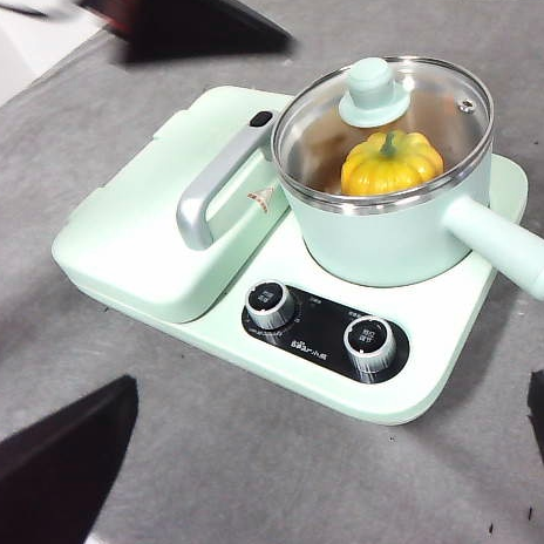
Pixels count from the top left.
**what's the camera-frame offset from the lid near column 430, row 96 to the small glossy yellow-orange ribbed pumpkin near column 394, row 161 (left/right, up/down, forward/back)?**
left 1.0 in, then down 1.8 in, then forward 0.4 in

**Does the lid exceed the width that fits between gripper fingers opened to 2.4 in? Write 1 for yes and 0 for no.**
1

